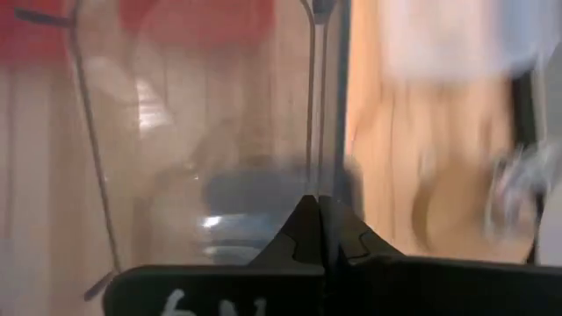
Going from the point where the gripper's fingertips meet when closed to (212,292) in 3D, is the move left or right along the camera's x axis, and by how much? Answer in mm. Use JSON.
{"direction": "left", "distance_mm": 19}

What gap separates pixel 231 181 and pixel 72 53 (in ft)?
0.802

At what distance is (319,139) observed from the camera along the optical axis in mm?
364

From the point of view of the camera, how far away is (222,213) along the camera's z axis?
0.342 m

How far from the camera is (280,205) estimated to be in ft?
1.148

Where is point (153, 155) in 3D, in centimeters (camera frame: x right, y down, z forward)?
(-15.4, -0.4, 33.9)

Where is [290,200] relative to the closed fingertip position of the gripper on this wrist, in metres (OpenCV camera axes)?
(0.000, 0.033, 0.243)

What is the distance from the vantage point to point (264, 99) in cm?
35.8

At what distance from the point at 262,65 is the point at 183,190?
18.5cm

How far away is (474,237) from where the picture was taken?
341 millimetres

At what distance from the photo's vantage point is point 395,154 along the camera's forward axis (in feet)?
1.220

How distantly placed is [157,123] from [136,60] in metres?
0.083

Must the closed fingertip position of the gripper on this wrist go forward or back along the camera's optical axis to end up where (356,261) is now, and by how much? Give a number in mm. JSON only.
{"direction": "back", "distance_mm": 50}

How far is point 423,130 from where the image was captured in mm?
378

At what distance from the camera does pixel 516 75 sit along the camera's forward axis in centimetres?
39.7

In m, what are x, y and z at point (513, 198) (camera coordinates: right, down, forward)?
(0.259, 0.044, 0.314)

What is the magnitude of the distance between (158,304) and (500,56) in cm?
51.3

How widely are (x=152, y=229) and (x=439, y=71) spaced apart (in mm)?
425

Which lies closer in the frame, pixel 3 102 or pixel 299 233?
pixel 299 233

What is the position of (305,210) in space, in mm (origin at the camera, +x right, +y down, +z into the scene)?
(7, 16, 89)

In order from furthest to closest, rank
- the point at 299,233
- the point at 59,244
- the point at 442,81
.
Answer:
the point at 442,81, the point at 59,244, the point at 299,233

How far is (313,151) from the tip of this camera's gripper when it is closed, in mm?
256

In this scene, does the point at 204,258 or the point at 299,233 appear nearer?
the point at 299,233

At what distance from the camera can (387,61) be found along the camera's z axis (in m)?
0.380

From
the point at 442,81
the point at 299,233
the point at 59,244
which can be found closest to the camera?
the point at 299,233

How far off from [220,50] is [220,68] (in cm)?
2.4
